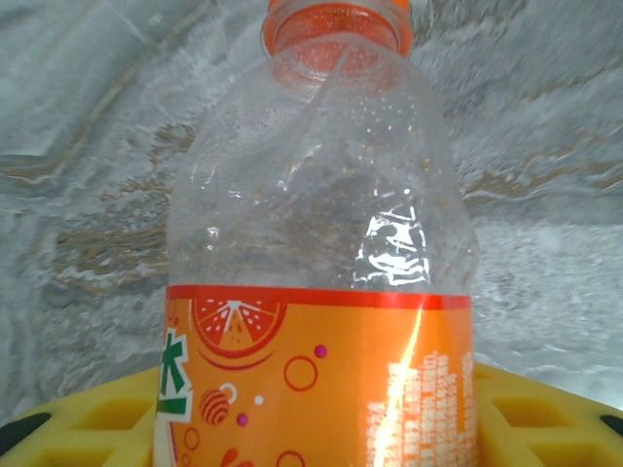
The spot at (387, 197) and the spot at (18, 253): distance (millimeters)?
180

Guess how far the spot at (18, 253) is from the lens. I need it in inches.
6.8

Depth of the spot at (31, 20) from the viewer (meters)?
0.202

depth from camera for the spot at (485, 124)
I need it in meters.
0.179

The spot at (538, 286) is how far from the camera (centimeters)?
16.1

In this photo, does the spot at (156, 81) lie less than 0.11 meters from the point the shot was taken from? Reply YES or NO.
NO

